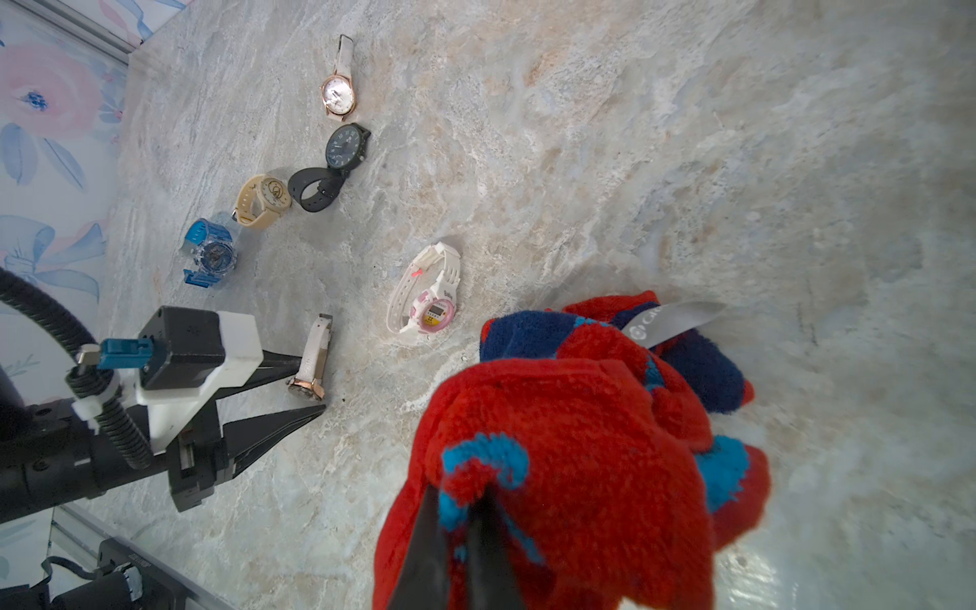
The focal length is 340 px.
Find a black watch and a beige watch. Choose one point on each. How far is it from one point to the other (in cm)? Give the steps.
Black watch: at (347, 143), depth: about 30.4 cm
Beige watch: at (266, 191), depth: about 32.5 cm
Difference across the image: about 9.1 cm
Depth difference = 32.5 - 30.4 = 2.1 cm
Straight-line distance = sqrt(difference across the image^2 + depth difference^2) = sqrt(9.1^2 + 2.1^2) = 9.3 cm
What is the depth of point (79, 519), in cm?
50.4
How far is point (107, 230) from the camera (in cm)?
62.6
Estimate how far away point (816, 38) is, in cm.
16.9
